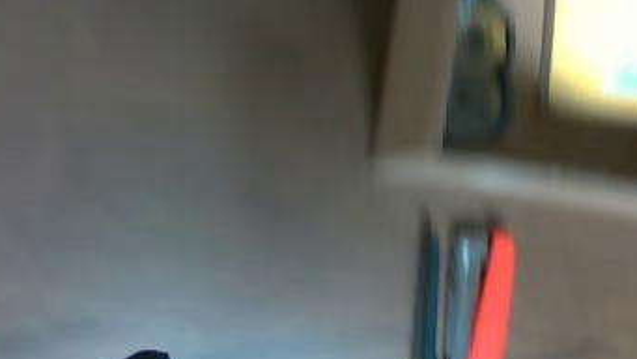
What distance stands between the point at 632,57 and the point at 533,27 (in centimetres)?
4.9

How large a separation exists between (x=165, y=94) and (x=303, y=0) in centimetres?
7.1

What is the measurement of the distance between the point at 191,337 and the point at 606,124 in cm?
21.3

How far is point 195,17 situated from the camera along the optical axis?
0.268 m

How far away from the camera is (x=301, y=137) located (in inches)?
10.60

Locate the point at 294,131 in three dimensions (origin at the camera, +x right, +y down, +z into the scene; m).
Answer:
(-0.009, -0.021, 0.269)

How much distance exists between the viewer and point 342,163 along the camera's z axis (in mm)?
270

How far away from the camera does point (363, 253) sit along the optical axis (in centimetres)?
26.9

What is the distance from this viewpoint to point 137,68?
0.265 metres

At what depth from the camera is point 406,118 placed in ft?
0.675

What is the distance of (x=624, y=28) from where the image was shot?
0.266m

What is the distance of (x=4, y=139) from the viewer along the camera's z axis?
10.23 inches

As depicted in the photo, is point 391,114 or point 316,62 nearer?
point 391,114

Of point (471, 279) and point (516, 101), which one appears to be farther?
point (516, 101)

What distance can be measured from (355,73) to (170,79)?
0.077 metres

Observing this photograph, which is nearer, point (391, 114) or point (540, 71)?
point (391, 114)

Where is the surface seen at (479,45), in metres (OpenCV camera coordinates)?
(0.073, -0.061, 0.267)

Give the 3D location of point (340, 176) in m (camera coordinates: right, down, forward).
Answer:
(0.011, -0.001, 0.270)

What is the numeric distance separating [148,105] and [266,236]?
0.072m

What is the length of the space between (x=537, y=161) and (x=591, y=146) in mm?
30

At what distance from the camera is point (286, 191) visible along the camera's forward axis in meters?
0.268
